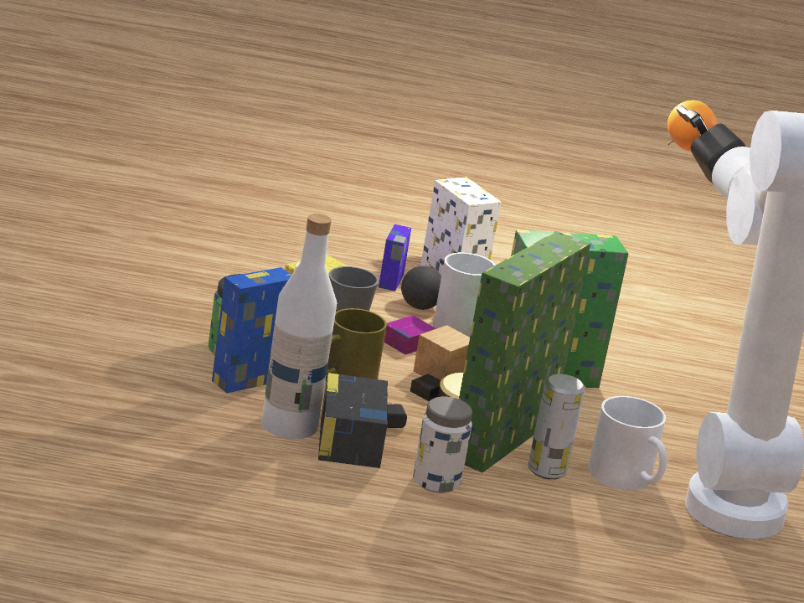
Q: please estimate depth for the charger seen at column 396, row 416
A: approx. 9 feet
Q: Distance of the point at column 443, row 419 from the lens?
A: approx. 8 feet
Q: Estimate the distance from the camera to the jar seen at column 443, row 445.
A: approx. 8 feet
